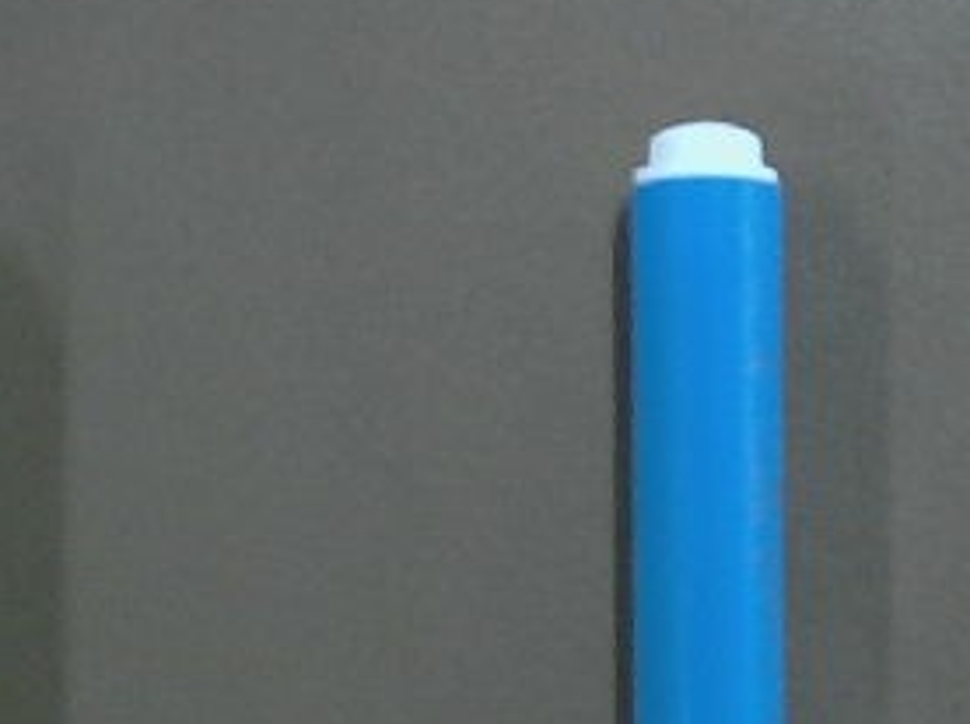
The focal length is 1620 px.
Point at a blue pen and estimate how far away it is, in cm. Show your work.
Position in the image: (709, 197)
Edges: (636, 637), (783, 636)
Span in the image = √((783 − 636)² + (637 − 636)²) = 147 px
Actual span ≈ 1.5 cm
Distance from the camera = focal length × actual span ÷ span in the image = 1620 × 1.5 ÷ 147 = 16.5 cm
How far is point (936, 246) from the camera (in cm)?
17.5
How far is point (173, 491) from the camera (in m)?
0.17
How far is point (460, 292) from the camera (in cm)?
17.6
